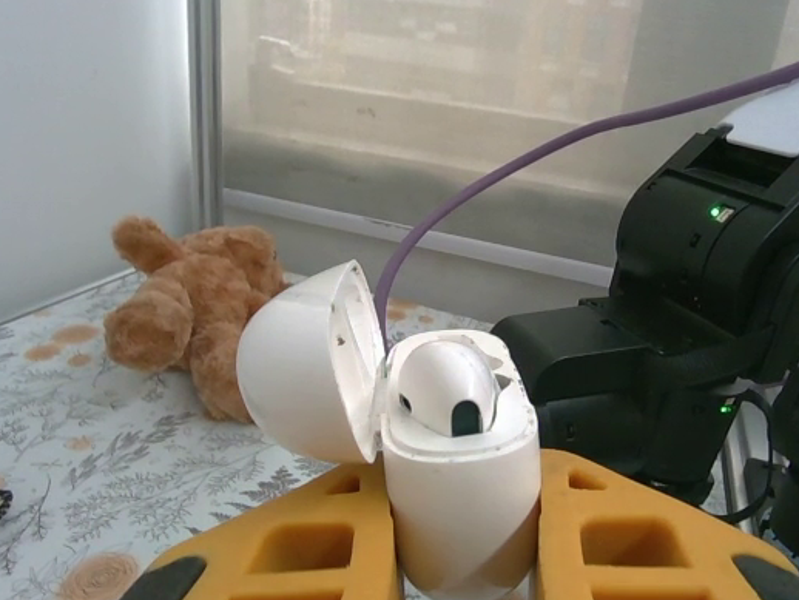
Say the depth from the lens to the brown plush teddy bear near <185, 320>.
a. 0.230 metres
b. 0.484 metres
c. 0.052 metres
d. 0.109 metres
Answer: b. 0.484 metres
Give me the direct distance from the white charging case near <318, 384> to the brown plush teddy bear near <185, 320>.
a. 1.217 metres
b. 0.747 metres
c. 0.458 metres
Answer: c. 0.458 metres
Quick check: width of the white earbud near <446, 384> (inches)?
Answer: 0.5 inches
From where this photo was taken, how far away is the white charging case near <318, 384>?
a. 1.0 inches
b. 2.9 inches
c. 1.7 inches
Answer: b. 2.9 inches
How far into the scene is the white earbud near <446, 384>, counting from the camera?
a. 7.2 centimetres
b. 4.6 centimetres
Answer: a. 7.2 centimetres
